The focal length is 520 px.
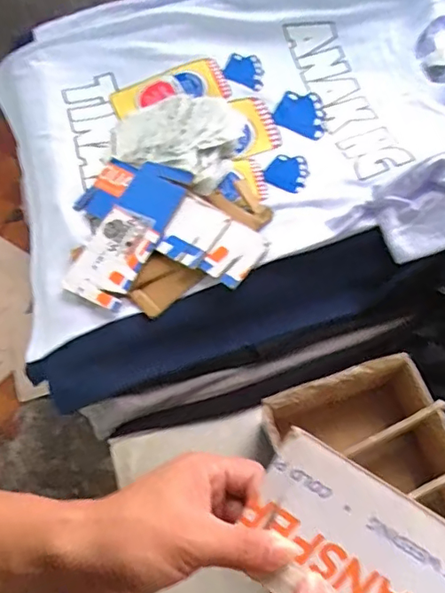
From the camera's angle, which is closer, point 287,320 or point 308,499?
point 308,499

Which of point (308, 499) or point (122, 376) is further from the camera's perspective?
point (122, 376)

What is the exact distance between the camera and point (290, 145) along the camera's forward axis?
0.650 m

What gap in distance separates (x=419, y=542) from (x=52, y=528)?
20.6 centimetres

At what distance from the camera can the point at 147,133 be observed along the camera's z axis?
0.656 meters

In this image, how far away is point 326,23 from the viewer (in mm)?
715

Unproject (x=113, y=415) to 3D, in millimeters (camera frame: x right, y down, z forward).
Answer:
(-112, 123, 546)

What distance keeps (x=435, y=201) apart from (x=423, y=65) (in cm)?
24.6

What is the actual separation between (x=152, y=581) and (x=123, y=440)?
27.1cm

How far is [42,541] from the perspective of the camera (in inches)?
11.19

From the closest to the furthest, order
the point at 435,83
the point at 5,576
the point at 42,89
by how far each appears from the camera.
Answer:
the point at 5,576
the point at 435,83
the point at 42,89

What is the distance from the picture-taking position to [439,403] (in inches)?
18.67

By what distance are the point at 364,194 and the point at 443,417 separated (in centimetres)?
24.6

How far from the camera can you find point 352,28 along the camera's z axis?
70.9cm

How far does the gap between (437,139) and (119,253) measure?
391mm

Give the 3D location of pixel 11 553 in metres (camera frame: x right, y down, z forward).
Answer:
(-0.111, 0.136, 0.283)

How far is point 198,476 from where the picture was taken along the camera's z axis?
1.033 ft

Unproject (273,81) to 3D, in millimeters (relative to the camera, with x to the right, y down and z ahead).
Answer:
(70, -293, 701)

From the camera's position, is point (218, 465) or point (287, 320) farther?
point (287, 320)

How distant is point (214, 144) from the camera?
0.622 metres

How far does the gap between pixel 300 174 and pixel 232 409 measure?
28.8 cm

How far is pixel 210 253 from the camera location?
56.1 centimetres

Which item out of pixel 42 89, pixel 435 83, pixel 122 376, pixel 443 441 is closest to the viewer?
pixel 443 441
